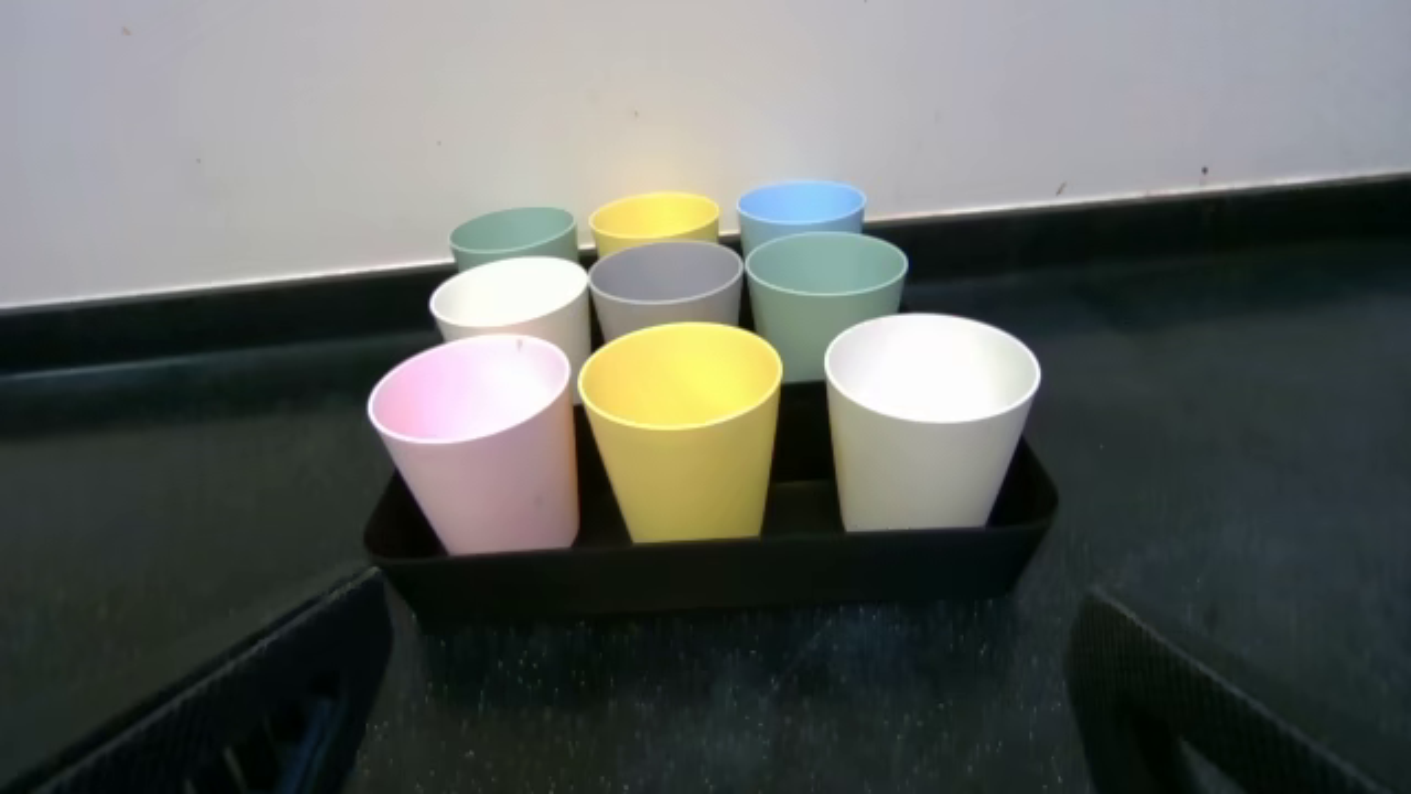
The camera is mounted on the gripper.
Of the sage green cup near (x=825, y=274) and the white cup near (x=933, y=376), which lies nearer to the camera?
white cup
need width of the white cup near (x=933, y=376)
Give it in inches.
2.6
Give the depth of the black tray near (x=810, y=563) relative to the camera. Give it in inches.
10.5
